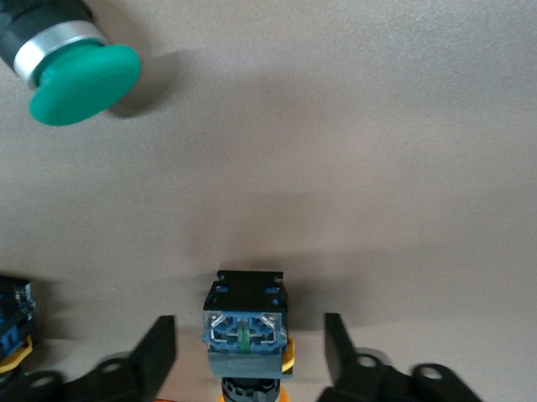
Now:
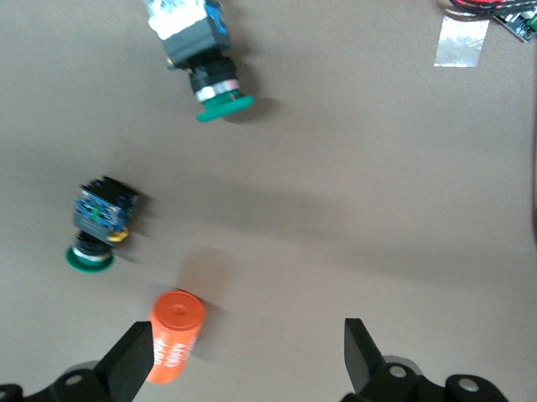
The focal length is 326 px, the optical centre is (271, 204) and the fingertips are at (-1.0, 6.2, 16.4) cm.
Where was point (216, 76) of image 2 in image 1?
[33, 17]
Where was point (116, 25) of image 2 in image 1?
out of view
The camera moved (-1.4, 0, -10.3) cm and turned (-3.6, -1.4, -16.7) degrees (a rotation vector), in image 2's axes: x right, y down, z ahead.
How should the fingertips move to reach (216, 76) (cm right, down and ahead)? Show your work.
Match in image 1: (33, 17)
Lens distortion: small
With the camera's turn undone = (33, 17) rotated by (3.6, 1.4, 16.7) degrees = (103, -70)
Shift in y = -70 - 76 = -146 px
Pixels from centre = -70 - 204 = -274 px
Depth = (focal length * move down - pixels from centre * move ahead) / shift = (326 * 0 - (-274) * (-10.3)) / (-146) = (0 - 2822.2) / (-146) = -2822.2 / (-146) = 19.3 cm
Right of the camera = (x - centre x) * depth / focal length = (216 - 271) * 19.3 / 326 = -3.3 cm
Down from the camera = (y - centre y) * depth / focal length = (76 - 204) * 19.3 / 326 = -7.6 cm
From the fingertips = (right, down, depth) - fingertips = (-3.3, -7.6, 19.3) - (-1.0, 6.2, 16.4) = (-2.3, -13.8, 2.9) cm
Would closing now pinch that exact spot? no
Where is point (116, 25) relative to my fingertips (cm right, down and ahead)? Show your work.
Match in image 1: out of view, so can't triangulate
Depth ≈ 21.9 cm
Right of the camera ≈ -10.5 cm
Down from the camera ≈ -12.2 cm
From the fingertips = (right, down, depth) - fingertips = (-10.5, -12.2, 21.9) - (-1.0, 6.2, 16.4) = (-9.5, -18.4, 5.5) cm
Would closing now pinch that exact spot? no
